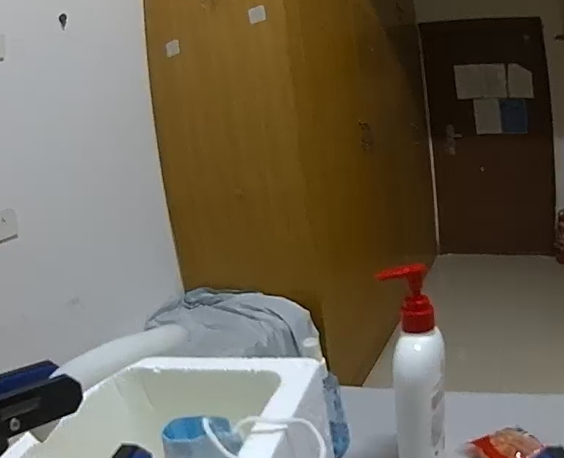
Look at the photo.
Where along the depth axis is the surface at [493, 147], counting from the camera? The surface at [493, 147] has a depth from the camera of 134.4 inches.
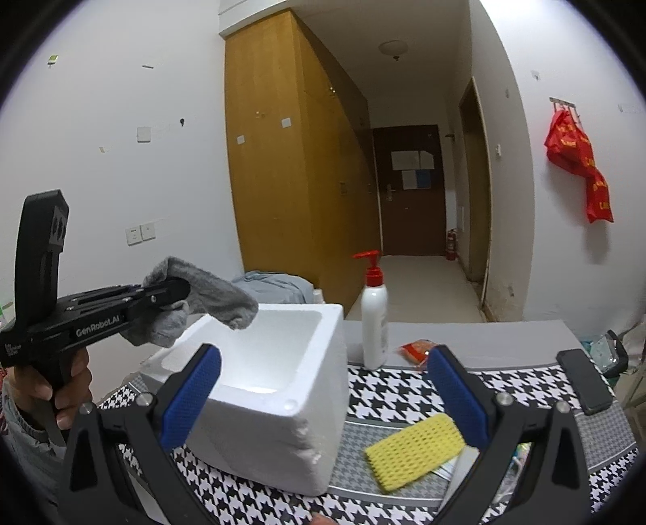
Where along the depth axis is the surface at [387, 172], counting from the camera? The surface at [387, 172] has a depth from the camera of 137.5 inches.
